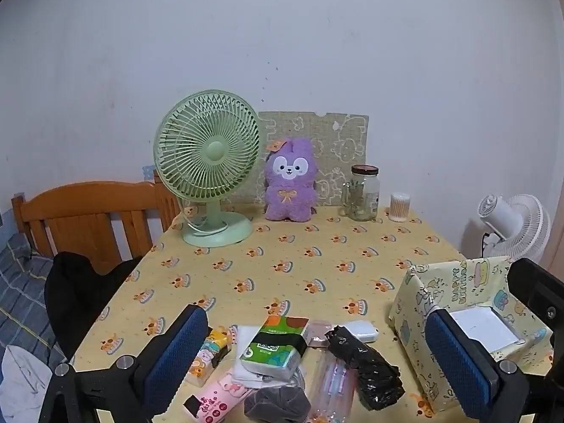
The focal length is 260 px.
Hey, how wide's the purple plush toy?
~12.8 centimeters
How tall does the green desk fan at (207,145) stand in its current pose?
~30.4 centimeters
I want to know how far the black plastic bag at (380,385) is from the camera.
~22.9 centimeters
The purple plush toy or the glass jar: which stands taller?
the purple plush toy
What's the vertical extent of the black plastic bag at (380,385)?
~5.4 centimeters
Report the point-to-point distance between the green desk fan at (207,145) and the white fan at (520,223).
~92.6 centimeters
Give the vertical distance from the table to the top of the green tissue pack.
~5.7 centimeters
